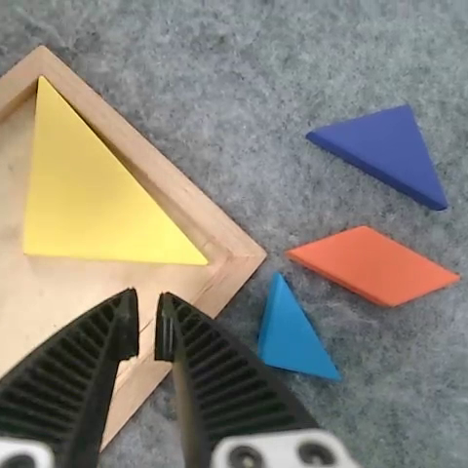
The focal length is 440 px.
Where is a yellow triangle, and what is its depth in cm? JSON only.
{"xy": [91, 195], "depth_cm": 16.4}
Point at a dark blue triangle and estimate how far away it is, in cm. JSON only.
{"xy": [383, 148], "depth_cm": 18.7}
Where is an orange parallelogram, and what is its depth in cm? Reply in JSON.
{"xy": [373, 266], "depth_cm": 17.7}
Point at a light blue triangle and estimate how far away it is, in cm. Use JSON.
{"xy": [291, 332], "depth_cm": 16.8}
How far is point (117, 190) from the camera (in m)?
0.166
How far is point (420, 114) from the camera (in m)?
0.202
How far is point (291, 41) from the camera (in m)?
0.199
